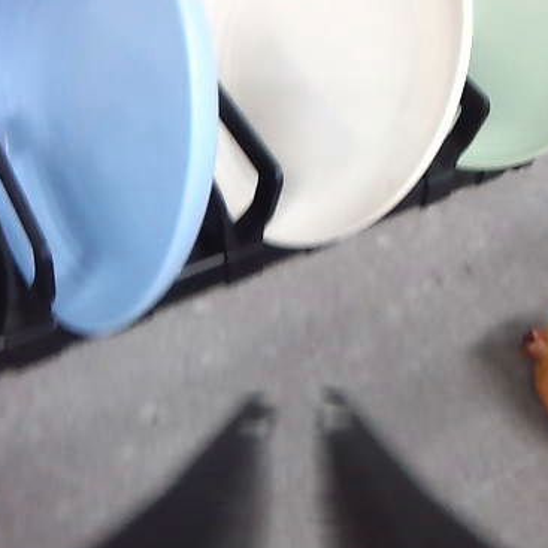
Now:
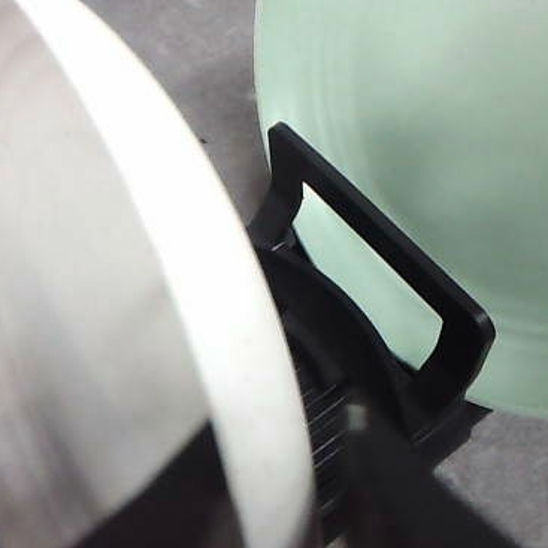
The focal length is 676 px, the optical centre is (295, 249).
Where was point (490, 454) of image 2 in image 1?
[455, 209]
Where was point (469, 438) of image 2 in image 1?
[445, 201]
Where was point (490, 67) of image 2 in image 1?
[499, 3]
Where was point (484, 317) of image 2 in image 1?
[485, 103]
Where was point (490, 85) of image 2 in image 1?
[497, 12]
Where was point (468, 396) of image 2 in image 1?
[457, 163]
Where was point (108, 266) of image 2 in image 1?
[351, 13]
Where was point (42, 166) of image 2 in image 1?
out of view
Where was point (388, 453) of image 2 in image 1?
on the gripper
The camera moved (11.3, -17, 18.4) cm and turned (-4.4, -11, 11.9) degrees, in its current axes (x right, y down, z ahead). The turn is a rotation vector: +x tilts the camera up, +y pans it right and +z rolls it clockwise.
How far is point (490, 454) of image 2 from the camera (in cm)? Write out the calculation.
Same point in image 1: (455, 209)
Lens distortion: small
Corrected for the turn = (455, 209) rotated by (4.4, 11, -11.9) degrees = (583, 103)
Shift in y = 103 - 454 = -351 px
Pixels from centre = 103 - 249 = -146 px
Depth = (focal length * move down - pixels from centre * move ahead) / shift = (676 * (-17) - (-146) * 18.4) / (-351) = (-11492 - (-2686.4)) / (-351) = -8805.6 / (-351) = 25.1 cm
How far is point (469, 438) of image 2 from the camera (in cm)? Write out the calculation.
Same point in image 1: (445, 201)
Lens distortion: small
Corrected for the turn = (445, 201) rotated by (4.4, 11, -11.9) degrees = (570, 98)
Shift in y = 98 - 438 = -340 px
Pixels from centre = 98 - 249 = -151 px
Depth = (focal length * move down - pixels from centre * move ahead) / shift = (676 * (-17) - (-151) * 18.4) / (-340) = (-11492 - (-2778.4)) / (-340) = -8713.6 / (-340) = 25.6 cm
